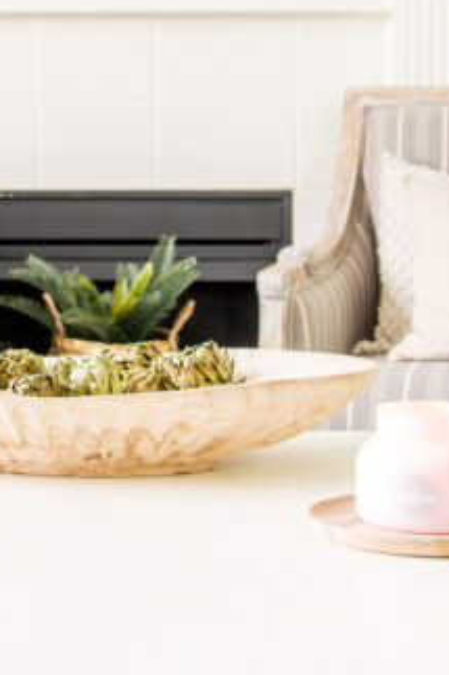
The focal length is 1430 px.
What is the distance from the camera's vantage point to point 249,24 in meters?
2.96

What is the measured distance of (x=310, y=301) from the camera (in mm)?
2338

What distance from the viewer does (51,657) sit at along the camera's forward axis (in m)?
0.80

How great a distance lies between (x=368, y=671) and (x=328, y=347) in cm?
162

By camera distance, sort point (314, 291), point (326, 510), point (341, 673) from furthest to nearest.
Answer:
point (314, 291), point (326, 510), point (341, 673)

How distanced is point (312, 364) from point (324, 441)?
0.30ft

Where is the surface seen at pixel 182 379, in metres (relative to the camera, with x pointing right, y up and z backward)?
(-0.04, -0.04, -1.26)

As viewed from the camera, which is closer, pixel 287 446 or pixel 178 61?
pixel 287 446

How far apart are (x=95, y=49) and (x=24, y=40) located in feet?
0.49

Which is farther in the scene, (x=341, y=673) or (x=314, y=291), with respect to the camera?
(x=314, y=291)

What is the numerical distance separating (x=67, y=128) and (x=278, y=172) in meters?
0.45

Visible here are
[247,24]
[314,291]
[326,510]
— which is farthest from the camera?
[247,24]

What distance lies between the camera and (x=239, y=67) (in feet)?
9.75

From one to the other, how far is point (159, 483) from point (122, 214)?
1763 millimetres

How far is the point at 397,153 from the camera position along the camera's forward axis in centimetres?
269

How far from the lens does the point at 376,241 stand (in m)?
2.67

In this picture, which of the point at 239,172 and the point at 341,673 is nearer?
the point at 341,673

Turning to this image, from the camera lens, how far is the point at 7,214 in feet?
9.74

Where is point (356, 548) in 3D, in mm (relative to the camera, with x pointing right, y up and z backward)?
(92, -148, -1049)

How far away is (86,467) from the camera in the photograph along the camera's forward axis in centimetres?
125

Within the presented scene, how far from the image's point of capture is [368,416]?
2.07m

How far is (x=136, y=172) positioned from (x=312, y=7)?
1.65ft

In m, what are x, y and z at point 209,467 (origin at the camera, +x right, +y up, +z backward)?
(-0.01, -0.12, -1.33)
